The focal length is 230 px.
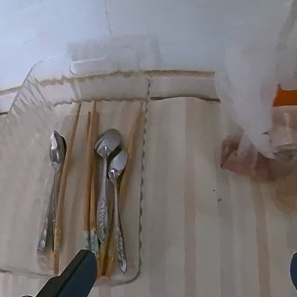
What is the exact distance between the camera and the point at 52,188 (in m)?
0.293

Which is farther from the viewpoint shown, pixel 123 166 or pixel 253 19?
pixel 123 166

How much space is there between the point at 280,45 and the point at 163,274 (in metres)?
0.263

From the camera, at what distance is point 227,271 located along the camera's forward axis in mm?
217

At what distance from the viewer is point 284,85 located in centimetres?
20.1

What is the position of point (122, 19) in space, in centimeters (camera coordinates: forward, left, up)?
(25.2, 3.8, 15.6)

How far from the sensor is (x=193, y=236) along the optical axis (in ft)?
0.793

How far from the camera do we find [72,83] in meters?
0.344

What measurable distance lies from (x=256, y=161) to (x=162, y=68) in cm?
17.8

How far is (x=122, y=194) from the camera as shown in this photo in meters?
0.276

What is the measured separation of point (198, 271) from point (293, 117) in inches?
7.49

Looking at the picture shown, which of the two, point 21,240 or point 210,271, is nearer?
point 210,271

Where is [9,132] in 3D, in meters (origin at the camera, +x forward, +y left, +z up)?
(0.360, 0.247, 0.036)

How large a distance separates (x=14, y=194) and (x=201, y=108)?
29.7 cm

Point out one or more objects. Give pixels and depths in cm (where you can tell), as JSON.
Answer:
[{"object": "clear plastic tray", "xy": [5, 266]}, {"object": "white plastic bag", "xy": [256, 79], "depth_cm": 20.0}]

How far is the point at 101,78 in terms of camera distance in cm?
33.4

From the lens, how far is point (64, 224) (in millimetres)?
266
